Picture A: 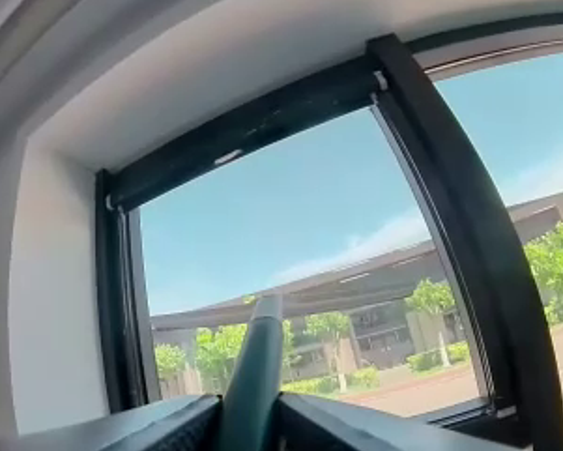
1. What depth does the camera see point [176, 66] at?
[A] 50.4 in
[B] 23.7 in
B
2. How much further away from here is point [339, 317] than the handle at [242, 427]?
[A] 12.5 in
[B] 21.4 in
B
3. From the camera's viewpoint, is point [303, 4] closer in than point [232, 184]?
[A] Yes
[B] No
A
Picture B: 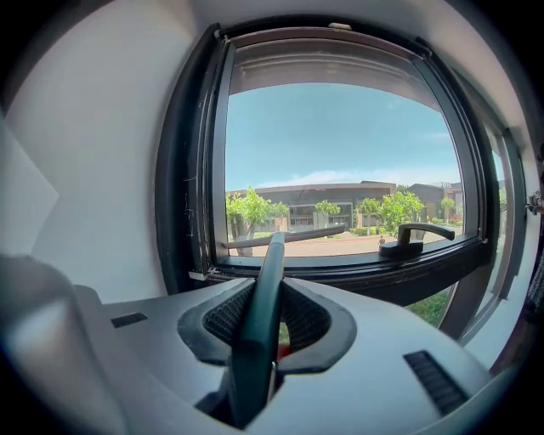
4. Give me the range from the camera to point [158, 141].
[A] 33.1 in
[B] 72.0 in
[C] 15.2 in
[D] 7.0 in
D
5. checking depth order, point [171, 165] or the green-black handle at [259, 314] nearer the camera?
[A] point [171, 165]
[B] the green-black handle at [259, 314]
B
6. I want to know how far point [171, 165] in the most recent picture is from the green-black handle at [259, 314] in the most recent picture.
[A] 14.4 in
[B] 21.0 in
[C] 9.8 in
C
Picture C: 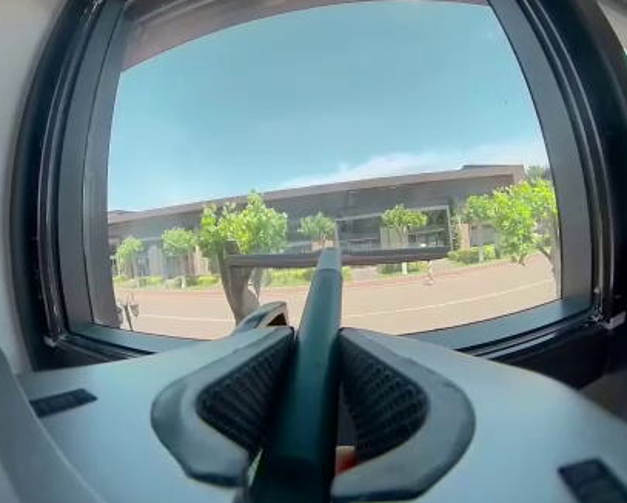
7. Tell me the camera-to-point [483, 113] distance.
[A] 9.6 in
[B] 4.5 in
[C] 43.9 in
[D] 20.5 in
A
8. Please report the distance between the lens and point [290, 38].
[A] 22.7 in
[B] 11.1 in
B
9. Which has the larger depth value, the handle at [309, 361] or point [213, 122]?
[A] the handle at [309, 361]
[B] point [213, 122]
B
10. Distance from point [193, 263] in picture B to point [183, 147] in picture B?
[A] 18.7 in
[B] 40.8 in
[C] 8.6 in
C
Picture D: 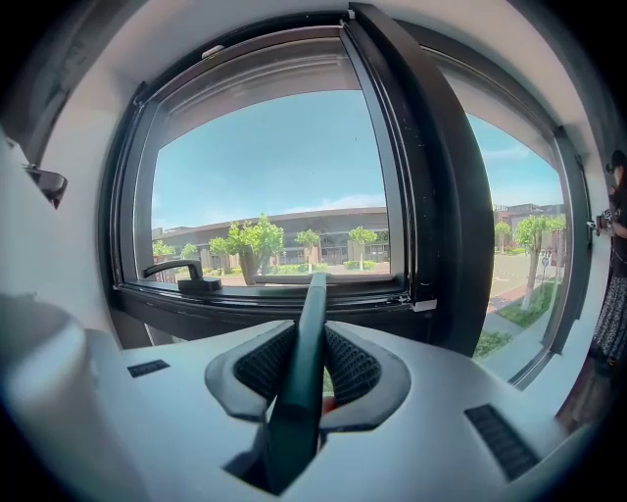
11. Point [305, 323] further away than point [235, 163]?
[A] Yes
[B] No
B
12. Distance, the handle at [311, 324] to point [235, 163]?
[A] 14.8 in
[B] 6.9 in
A
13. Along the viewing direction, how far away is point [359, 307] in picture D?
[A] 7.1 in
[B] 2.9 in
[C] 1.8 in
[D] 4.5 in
A
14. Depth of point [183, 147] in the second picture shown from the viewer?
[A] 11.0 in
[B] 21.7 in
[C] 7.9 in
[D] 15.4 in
C
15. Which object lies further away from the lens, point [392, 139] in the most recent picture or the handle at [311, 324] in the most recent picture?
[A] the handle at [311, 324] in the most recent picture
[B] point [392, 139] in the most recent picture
B
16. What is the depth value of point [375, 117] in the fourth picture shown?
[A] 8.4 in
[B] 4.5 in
A
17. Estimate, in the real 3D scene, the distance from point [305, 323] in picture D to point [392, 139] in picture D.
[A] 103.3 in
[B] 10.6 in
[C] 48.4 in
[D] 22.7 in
B
